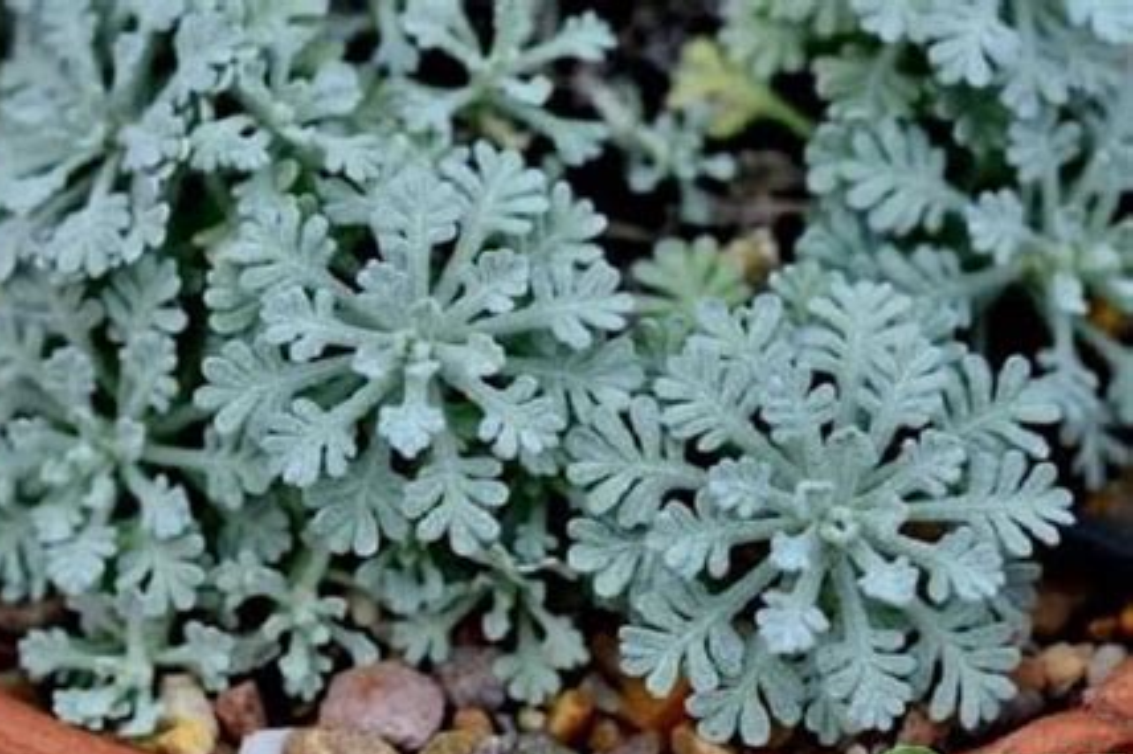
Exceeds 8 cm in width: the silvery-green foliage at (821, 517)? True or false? False
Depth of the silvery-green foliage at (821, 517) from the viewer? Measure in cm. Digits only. 37.7
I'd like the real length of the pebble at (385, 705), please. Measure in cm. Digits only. 1.3
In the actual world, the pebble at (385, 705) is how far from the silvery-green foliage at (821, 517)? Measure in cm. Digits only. 5.4
